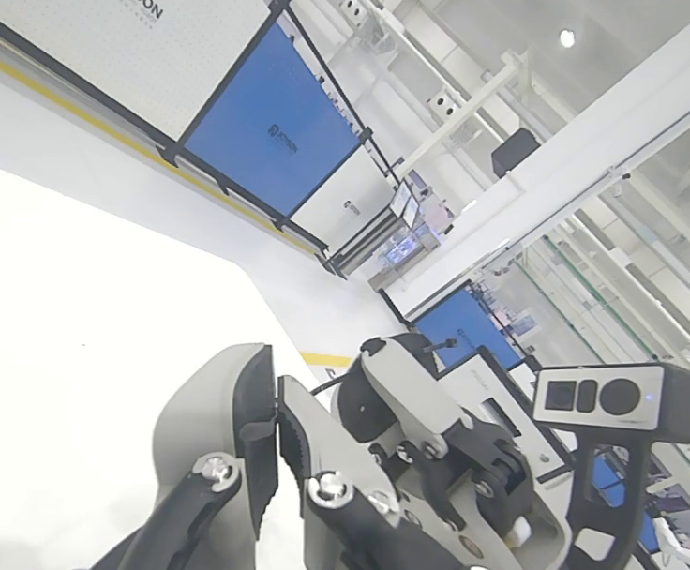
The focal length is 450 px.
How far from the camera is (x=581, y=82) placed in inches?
185.80

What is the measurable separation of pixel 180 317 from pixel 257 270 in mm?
2054

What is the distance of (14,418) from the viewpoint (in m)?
0.240

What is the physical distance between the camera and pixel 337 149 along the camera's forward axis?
312.9cm

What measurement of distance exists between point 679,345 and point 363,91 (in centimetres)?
416.7

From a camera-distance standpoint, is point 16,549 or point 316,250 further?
point 316,250

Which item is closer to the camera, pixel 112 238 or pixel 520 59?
pixel 112 238

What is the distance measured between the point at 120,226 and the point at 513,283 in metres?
4.958

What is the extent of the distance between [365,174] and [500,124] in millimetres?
2213

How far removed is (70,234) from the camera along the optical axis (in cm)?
42.2

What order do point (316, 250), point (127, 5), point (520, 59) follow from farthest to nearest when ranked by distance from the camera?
point (520, 59)
point (316, 250)
point (127, 5)

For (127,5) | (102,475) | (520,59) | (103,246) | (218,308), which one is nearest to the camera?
(102,475)

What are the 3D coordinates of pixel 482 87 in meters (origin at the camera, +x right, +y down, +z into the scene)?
(1.349, -1.957, 5.167)

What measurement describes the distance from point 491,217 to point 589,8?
1925 mm

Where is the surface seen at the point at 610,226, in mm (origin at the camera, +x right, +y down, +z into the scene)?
(2628, -533, 4985)

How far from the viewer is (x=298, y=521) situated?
0.410 m

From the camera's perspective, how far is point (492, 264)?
3.898 metres

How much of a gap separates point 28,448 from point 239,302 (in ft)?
1.440

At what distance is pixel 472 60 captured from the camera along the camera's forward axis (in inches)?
207.82

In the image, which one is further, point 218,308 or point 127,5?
point 127,5

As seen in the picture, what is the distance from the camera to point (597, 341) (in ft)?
16.205

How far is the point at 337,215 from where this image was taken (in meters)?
3.684

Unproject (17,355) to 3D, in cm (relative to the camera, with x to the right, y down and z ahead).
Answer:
(-24.1, 4.8, 27.5)
